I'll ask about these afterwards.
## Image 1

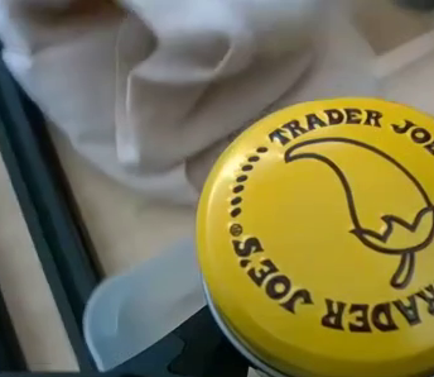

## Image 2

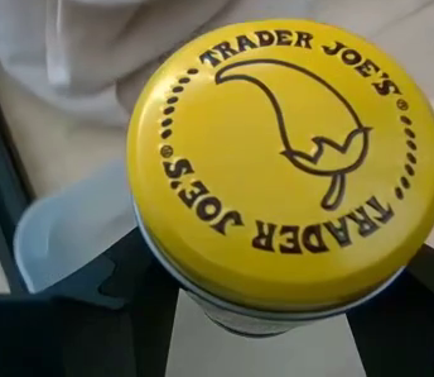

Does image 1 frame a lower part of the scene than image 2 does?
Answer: no
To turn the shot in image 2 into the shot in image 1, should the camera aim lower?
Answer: no
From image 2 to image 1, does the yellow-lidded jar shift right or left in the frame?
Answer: right
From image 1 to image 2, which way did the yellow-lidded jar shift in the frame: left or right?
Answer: left
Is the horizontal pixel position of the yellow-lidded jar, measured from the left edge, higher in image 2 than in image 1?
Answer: no
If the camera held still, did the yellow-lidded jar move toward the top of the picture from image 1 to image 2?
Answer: yes
